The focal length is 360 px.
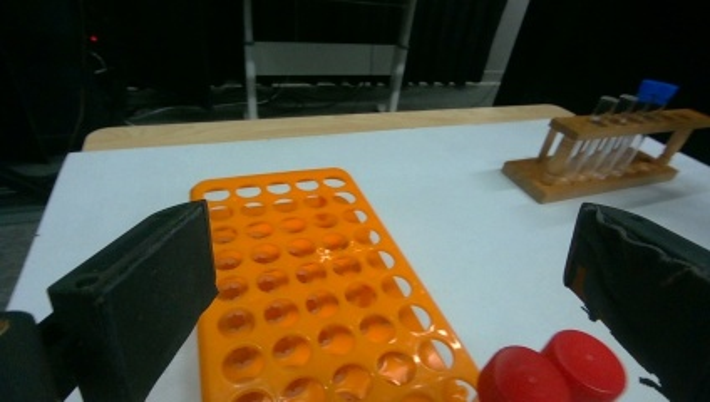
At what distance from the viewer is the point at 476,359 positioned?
0.24 m

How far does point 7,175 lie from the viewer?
3.612 feet

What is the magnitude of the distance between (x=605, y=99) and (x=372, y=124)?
0.29m

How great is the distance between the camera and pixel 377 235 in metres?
0.26

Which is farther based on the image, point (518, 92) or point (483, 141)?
point (518, 92)

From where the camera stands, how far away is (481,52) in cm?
256.2

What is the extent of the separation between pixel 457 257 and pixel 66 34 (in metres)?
1.36

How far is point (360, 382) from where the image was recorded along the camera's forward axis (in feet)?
0.55

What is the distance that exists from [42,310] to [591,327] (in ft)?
1.23

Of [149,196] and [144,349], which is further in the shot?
[149,196]

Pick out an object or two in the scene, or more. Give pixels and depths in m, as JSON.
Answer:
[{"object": "orange rack", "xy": [308, 277], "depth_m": 0.216}]

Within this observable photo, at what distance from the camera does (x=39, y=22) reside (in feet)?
3.39

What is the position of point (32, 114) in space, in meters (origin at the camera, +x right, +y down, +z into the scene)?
(-1.000, -0.271, 1.119)

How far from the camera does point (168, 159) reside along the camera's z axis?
0.38m

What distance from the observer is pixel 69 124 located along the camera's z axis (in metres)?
1.20

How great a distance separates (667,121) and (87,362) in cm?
53.7

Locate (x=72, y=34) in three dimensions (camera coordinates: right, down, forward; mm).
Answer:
(-866, -515, 1107)

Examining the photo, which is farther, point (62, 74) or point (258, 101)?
point (258, 101)
